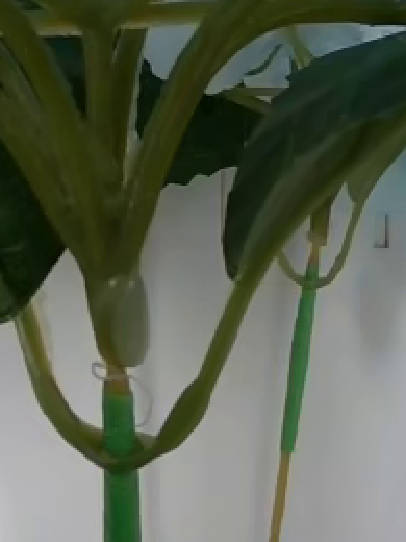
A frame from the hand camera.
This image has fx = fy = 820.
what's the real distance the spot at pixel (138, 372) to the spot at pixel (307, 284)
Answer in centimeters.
Straight line: 5.6 centimeters.
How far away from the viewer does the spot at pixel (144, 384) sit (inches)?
About 9.4 inches.
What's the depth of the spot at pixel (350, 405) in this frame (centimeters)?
Roughly 25.1 centimeters from the viewpoint.
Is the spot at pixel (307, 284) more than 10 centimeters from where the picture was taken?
yes
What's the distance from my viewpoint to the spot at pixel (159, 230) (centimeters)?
That's 24.2 centimeters.
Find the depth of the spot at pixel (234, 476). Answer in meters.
0.245 meters or so.
